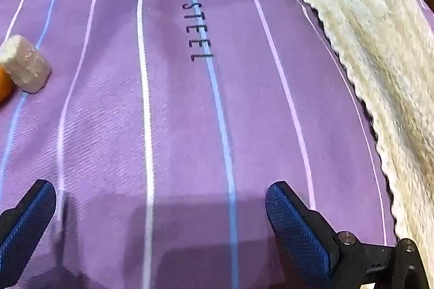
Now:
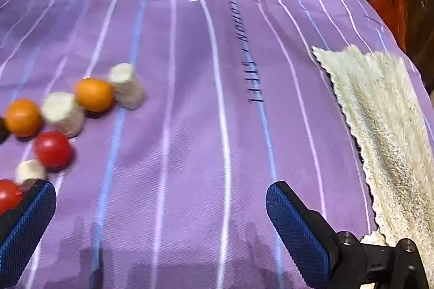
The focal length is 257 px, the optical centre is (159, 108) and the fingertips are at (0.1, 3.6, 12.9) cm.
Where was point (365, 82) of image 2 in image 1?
[369, 18]
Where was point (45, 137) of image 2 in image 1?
out of view
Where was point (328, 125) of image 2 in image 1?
[318, 83]
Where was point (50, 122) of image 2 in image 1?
out of view
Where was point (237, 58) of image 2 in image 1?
[177, 1]
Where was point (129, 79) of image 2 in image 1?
[13, 57]
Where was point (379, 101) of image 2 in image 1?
[391, 45]
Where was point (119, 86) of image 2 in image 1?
[6, 66]
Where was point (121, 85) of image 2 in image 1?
[8, 65]
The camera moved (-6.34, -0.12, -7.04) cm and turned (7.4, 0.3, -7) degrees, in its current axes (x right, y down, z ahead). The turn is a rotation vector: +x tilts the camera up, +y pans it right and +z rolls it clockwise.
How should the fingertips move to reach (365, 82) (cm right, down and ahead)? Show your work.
Match in image 1: (369, 18)
Lens distortion: too large to triangulate
Estimated depth ≈ 21.7 cm
Right of the camera ≈ 23.1 cm
Down from the camera ≈ -3.0 cm
From the fingertips = (right, down, depth) - fingertips = (23.1, -3.0, 21.7) - (0.1, 3.6, 12.9) = (23.0, -6.6, 8.8) cm
If I closed now, would that point be between the fingertips? no
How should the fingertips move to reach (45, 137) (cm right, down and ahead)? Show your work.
Match in image 1: out of view, so can't triangulate
Estimated depth ≈ 19.1 cm
Right of the camera ≈ -9.1 cm
Down from the camera ≈ 2.3 cm
From the fingertips = (right, down, depth) - fingertips = (-9.1, 2.3, 19.1) - (0.1, 3.6, 12.9) = (-9.2, -1.3, 6.2) cm
If I closed now, would that point be between the fingertips? no
